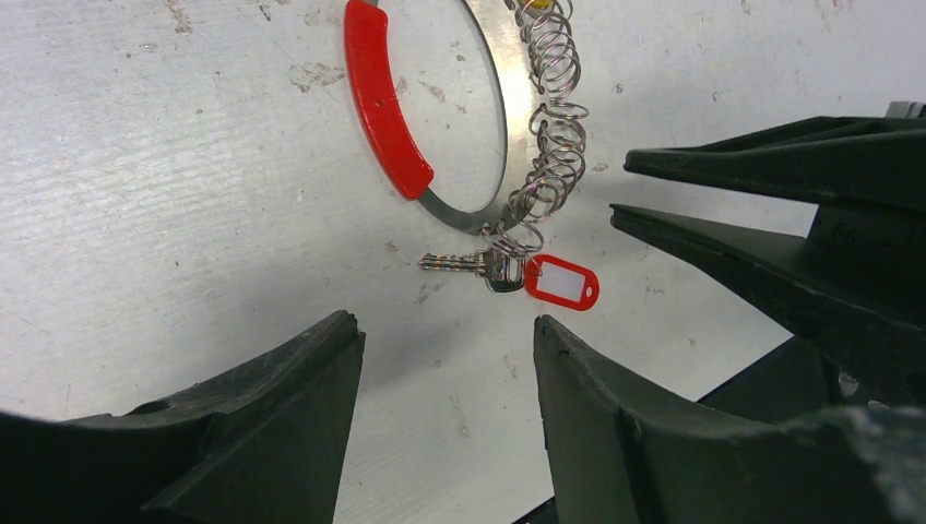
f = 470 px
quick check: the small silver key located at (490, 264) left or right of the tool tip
right
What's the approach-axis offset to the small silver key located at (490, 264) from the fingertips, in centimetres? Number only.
6.1
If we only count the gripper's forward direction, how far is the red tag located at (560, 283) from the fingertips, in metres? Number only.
0.065
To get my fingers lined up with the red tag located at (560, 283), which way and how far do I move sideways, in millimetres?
right: 55
